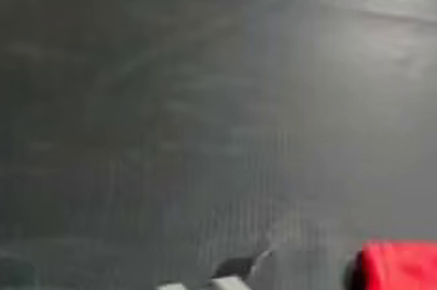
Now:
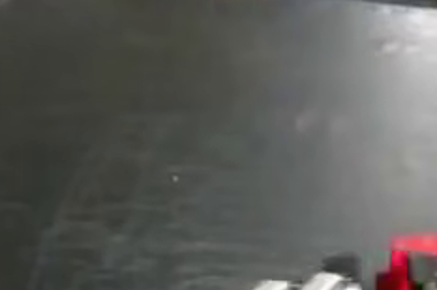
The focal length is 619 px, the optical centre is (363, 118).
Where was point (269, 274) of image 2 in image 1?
out of view
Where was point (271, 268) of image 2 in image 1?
out of view
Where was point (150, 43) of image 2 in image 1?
[46, 58]
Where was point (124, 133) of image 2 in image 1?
out of view
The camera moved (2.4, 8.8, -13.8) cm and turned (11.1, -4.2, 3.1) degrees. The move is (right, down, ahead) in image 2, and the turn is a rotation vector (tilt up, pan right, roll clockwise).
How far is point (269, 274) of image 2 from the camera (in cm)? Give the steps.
In image 1: out of view, so can't triangulate
Depth ≈ 24.7 cm
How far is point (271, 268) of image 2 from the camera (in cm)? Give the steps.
In image 1: out of view, so can't triangulate
Depth ≈ 24.9 cm
